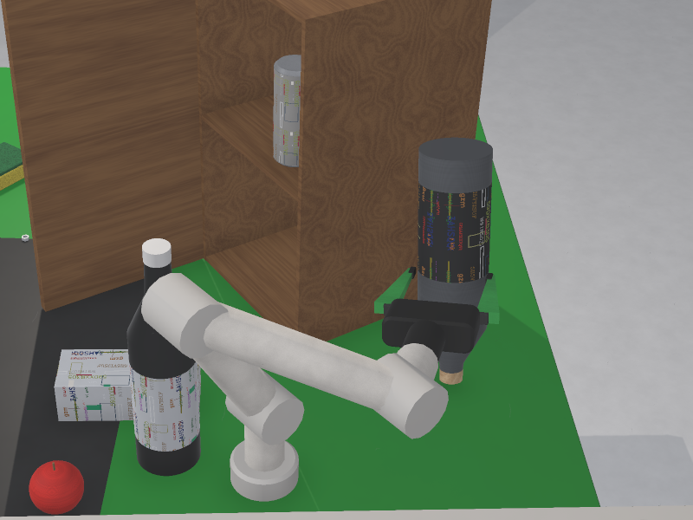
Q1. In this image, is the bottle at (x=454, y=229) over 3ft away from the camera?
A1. yes

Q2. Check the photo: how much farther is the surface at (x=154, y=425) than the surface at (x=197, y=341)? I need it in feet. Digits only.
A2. 0.6

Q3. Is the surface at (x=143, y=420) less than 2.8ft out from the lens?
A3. no

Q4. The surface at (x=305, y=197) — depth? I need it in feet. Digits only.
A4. 4.8

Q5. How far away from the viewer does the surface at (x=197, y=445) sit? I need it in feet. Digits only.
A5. 4.6

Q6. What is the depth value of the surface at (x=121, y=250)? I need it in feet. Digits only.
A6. 5.4

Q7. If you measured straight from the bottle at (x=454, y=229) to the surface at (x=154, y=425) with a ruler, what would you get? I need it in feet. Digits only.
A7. 1.4

